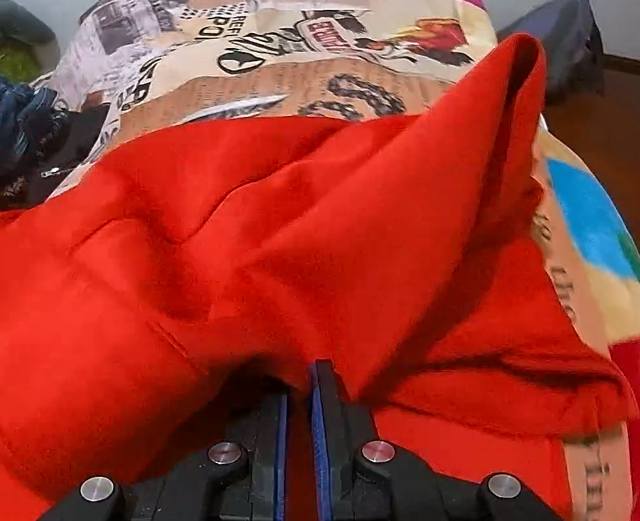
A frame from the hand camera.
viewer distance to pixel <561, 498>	107 mm
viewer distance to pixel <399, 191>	128 mm
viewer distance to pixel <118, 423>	95 mm
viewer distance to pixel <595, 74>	1148 mm
